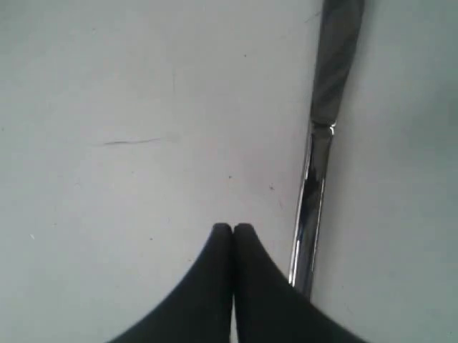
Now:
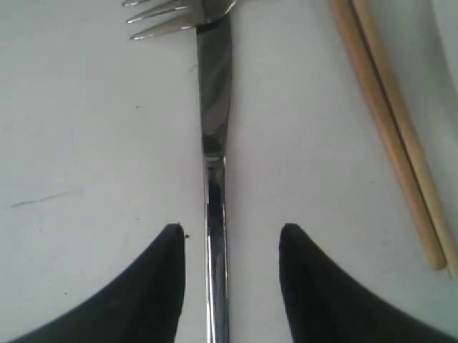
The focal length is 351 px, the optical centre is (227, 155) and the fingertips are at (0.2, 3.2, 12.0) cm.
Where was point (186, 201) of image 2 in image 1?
[283, 168]
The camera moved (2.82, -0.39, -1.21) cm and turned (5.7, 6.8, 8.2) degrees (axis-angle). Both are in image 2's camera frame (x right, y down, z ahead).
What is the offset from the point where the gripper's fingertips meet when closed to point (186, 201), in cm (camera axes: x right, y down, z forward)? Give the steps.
Match in image 1: (283, 168)
Lens distortion: small
Corrected for the turn = (283, 168) rotated by (-5.7, -6.8, -8.2) degrees = (245, 198)
Disparity in x = 245 − 186 = 59 px
Pixels from centre = 245 − 227 = 18 px
Depth = (focal length × move right − pixels from centre × move ahead) ÷ disparity = (351 × 2.82 − 18 × (-1.21)) ÷ 59 = (989.82 − (-21.78)) ÷ 59 = 1011.6 ÷ 59 = 17.1 cm
Right of the camera = (x − centre x) × depth ÷ focal length = (186 − 227) × 17.1 ÷ 351 = -2.0 cm
Down from the camera = (y − centre y) × depth ÷ focal length = (201 − 155) × 17.1 ÷ 351 = 2.2 cm
From the fingertips = (right, down, depth) − fingertips = (-2.0, 2.2, 17.1) − (0.2, 3.2, 12.0) = (-2.2, -1.0, 5.1) cm
Would closing now pinch that exact spot? no
